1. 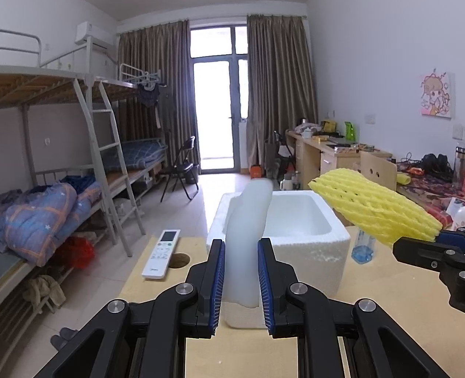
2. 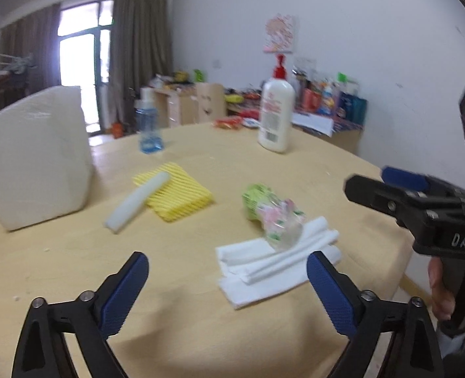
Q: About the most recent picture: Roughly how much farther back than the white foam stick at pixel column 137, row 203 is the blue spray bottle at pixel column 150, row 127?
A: 0.4 feet.
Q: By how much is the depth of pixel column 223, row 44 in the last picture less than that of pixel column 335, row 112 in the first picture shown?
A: 3.2 feet.
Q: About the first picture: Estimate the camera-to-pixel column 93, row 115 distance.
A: 9.2 feet.
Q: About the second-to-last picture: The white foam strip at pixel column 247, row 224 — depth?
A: 0.4 feet.
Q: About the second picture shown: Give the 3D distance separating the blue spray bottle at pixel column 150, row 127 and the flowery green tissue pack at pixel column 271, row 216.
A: 1.0 feet.
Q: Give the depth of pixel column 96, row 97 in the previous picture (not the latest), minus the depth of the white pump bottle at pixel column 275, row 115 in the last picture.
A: 6.2 feet.
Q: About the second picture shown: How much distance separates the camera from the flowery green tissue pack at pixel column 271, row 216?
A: 0.6 feet.
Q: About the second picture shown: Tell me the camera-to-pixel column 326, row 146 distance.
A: 1.5 feet.
